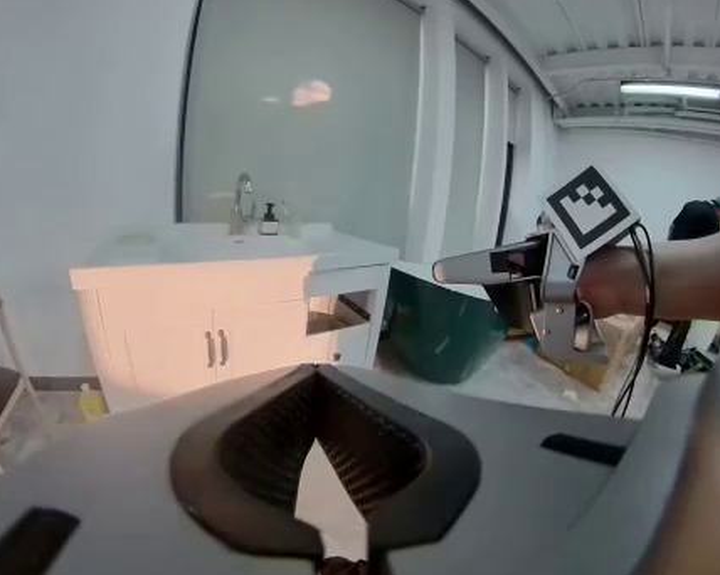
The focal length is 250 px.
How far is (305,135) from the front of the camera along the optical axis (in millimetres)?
1178

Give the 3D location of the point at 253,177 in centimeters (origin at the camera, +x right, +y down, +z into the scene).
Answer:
(-52.3, -54.0, 109.6)

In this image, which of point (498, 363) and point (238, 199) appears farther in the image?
point (498, 363)

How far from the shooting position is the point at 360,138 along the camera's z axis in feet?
4.564

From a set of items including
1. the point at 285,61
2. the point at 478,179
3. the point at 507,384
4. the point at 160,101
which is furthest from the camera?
the point at 478,179

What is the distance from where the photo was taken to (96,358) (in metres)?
0.458

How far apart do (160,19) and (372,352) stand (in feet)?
5.536

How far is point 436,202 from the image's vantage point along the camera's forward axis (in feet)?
5.834

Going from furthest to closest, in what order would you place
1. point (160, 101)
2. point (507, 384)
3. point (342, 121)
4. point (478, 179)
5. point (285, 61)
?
point (478, 179) → point (507, 384) → point (342, 121) → point (285, 61) → point (160, 101)

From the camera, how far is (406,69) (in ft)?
4.650

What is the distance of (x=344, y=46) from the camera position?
3.608ft

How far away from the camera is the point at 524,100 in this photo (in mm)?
2408

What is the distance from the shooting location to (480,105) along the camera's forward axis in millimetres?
2058

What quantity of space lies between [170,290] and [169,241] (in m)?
0.396

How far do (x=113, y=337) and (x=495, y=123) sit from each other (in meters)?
3.124

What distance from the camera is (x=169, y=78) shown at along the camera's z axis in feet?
1.940

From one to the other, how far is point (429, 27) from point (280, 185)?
5.750ft

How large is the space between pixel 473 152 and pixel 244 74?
2123mm

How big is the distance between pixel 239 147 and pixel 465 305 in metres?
1.321

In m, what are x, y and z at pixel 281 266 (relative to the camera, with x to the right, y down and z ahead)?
(-0.220, -0.056, 0.694)

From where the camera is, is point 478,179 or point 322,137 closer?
point 322,137

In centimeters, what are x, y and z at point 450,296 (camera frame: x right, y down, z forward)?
(42.0, 5.0, 120.2)

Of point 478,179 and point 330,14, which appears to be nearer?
point 330,14
